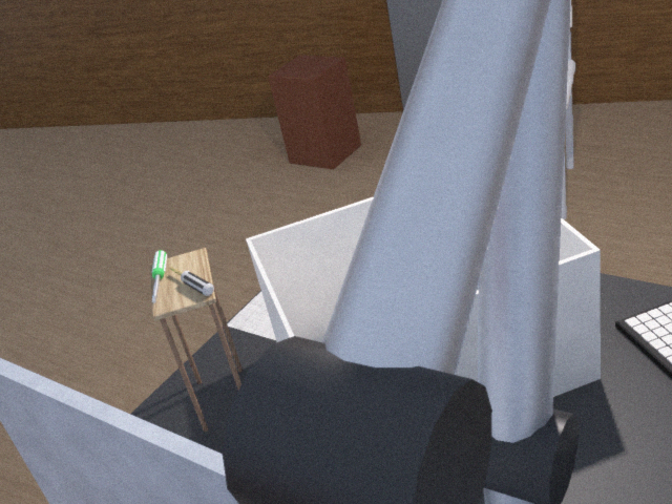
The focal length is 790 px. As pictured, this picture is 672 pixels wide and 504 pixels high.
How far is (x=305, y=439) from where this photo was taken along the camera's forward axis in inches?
14.43

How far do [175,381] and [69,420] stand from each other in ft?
1.23

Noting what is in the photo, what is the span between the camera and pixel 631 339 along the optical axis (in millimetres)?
1149

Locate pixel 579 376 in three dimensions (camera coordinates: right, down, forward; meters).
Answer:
(0.336, 0.172, 1.089)

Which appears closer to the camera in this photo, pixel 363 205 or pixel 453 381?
pixel 453 381

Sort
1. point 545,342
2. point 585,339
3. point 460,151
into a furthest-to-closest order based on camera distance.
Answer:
point 585,339 → point 545,342 → point 460,151

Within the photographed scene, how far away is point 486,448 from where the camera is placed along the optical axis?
0.41 meters

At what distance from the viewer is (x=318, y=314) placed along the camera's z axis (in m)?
1.27

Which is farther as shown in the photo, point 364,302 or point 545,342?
point 545,342

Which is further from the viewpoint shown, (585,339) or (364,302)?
(585,339)

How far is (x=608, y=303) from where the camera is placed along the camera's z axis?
123.2 centimetres

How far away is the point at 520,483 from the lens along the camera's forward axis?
759 mm

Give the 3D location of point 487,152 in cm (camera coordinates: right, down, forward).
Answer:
(8.9, -5.8, 46.1)

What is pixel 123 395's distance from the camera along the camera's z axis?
254.5 centimetres

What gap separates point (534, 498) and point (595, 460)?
26.9 cm

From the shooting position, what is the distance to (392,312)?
40.1cm

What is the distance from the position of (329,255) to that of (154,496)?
1.555 feet

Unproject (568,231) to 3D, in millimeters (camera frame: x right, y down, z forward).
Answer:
(307, -27, 1039)

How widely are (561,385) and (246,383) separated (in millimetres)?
788

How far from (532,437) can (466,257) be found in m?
0.39

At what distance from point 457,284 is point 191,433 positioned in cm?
83.7

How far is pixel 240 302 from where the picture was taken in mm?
2850

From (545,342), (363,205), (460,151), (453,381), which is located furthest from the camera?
(363,205)
